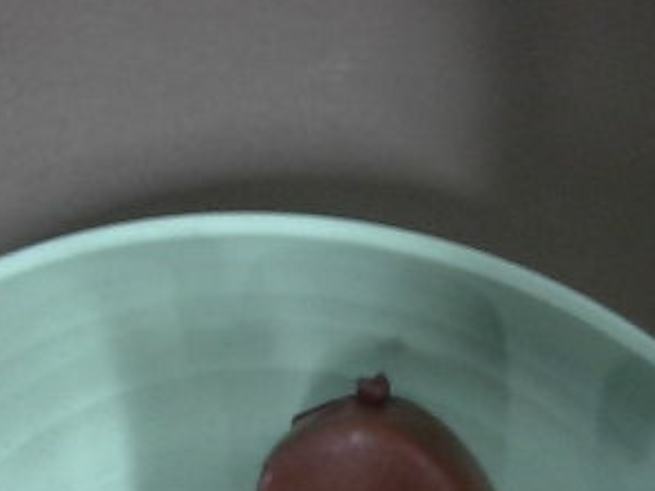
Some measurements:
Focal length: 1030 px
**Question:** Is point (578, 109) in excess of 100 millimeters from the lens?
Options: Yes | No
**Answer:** Yes

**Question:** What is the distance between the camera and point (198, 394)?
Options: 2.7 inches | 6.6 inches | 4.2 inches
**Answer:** 6.6 inches

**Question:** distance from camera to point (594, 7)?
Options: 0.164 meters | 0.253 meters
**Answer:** 0.164 meters

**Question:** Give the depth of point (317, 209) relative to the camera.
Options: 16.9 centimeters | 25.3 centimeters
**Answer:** 16.9 centimeters

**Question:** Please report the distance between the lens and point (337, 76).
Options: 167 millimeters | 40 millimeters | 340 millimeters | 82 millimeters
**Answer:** 167 millimeters

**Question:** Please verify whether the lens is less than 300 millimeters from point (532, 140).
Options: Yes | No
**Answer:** Yes

